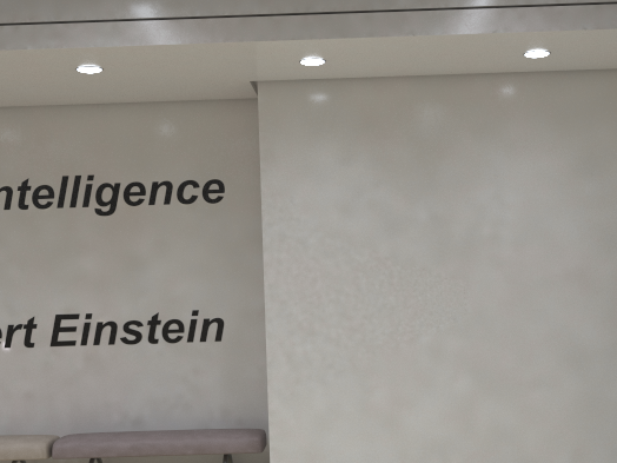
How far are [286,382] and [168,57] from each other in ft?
9.26

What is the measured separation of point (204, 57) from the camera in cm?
765

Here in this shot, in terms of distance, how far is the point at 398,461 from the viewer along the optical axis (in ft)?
28.1

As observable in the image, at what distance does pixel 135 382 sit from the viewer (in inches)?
376

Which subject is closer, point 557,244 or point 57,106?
point 557,244

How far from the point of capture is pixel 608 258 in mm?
8552

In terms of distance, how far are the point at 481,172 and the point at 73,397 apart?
13.8 ft

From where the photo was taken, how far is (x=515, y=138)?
8.62 metres

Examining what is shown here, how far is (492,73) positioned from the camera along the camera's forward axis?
865cm

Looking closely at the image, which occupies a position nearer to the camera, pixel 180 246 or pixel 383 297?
pixel 383 297

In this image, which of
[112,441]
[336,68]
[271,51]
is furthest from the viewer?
[112,441]

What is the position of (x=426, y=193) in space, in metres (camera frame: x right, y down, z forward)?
(0.98, -0.31, 8.63)

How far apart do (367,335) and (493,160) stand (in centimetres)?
178

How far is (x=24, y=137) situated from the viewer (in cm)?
966

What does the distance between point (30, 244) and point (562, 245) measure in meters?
4.75

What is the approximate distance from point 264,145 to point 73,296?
93.6 inches

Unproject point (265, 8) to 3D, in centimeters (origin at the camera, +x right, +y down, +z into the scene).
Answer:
(-29, -151, 719)

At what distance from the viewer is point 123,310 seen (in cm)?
957

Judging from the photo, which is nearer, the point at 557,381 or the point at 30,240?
the point at 557,381

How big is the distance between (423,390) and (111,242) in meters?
3.17

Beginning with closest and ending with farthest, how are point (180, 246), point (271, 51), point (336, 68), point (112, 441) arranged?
1. point (271, 51)
2. point (336, 68)
3. point (112, 441)
4. point (180, 246)

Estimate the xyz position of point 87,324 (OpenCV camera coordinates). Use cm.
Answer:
(-201, 85, 957)

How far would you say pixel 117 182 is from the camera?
31.5ft
